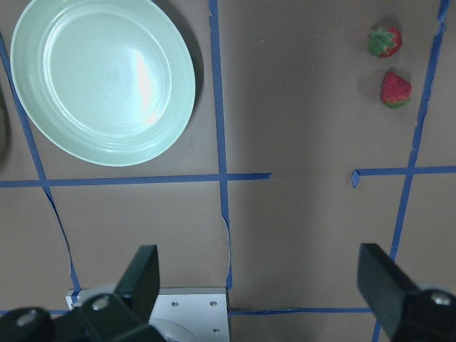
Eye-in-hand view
**Question:** If we only count the gripper's forward direction, how far is the strawberry @ (385, 40) from the fingertips?
**Answer:** 20.4 cm

**Question:** What side-to-side motion aligns the claw with the strawberry @ (385, 40)?
**Answer:** 13.5 cm to the right

**Question:** Work out whether, in its camera frame, the gripper shifts up or down to point straight at the strawberry @ (385, 40).
**Answer:** up

